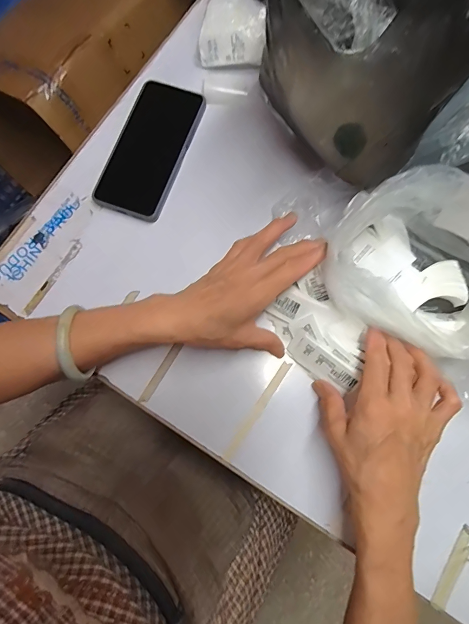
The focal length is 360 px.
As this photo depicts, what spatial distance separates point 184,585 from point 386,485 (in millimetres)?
200

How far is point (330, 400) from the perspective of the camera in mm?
326

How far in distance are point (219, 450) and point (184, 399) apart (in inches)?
2.41

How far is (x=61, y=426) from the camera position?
398mm

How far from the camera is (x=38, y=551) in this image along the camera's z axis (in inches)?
11.55

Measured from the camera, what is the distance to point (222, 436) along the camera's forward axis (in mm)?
359

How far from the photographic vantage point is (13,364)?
0.289 meters

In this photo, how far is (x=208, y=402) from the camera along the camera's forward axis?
370 millimetres

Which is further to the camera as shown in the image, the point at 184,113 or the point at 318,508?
the point at 184,113

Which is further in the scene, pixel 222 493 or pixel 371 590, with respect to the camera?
pixel 222 493

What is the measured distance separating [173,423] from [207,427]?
0.035 m

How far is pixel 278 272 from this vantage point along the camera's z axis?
322 mm

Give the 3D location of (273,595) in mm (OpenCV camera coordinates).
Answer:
(109, 790, 996)

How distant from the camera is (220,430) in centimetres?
36.2

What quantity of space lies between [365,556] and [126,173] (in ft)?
1.404

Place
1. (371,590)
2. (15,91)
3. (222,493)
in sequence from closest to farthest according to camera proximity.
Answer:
1. (371,590)
2. (222,493)
3. (15,91)

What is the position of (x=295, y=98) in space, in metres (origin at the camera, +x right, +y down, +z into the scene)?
(0.055, -0.191, 0.319)

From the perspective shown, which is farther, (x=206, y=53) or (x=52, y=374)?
(x=206, y=53)

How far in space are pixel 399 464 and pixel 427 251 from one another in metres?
0.201

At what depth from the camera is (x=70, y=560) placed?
286mm

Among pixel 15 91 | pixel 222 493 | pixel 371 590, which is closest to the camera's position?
pixel 371 590

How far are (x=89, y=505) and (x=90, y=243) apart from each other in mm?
267

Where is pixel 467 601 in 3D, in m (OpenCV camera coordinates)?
(0.209, 0.260, 0.321)
